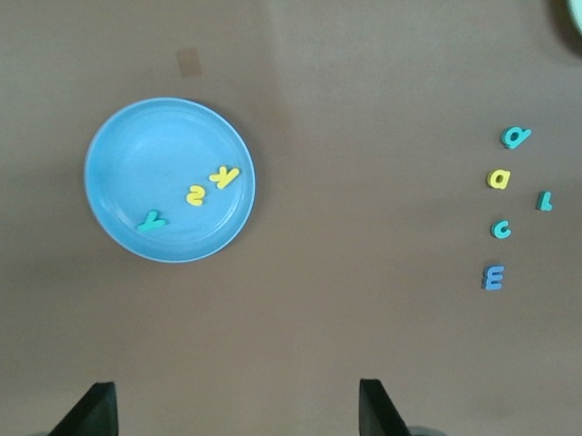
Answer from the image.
Do I correct left or right to get aligned with the blue plate at 160,148?
(A) left
(B) right

A

What forward distance along the tool axis separates the fingertips from the blue plate at 160,148?
(A) 33.8 cm
(B) 17.8 cm
(C) 9.3 cm

A

image from the wrist: is it up or down to get on the blue plate at 160,148
(A) down
(B) up

B

